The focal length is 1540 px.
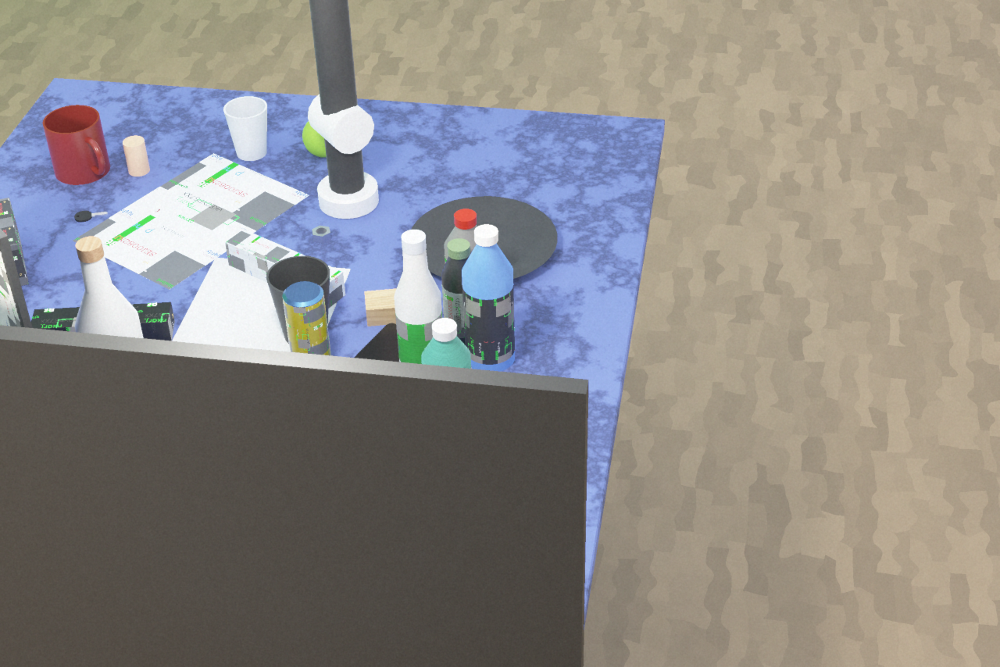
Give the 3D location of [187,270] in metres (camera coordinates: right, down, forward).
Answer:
(-0.458, -0.092, 2.255)

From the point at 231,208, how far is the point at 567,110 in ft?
5.67

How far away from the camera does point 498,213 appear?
2.33 metres

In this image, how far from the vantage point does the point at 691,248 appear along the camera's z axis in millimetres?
3477

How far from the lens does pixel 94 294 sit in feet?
5.97

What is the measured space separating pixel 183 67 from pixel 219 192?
6.161 ft

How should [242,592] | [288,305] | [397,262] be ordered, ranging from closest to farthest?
[242,592], [288,305], [397,262]

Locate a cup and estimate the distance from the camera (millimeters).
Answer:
[248,126], 2433 millimeters

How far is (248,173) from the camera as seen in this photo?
245.3cm

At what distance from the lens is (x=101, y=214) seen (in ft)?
7.77

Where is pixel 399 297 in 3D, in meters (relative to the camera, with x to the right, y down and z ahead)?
(-0.127, -0.046, 1.952)

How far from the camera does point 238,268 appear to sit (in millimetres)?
2250

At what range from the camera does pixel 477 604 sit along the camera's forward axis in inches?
62.30

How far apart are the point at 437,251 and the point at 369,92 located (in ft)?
6.13

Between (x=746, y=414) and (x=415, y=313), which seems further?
(x=746, y=414)

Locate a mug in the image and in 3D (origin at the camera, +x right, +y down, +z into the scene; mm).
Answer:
(76,144), at (-657, -293, 2395)

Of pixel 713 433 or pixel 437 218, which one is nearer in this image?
pixel 437 218

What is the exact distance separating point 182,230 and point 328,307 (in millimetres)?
361

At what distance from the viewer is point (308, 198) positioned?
94.27 inches
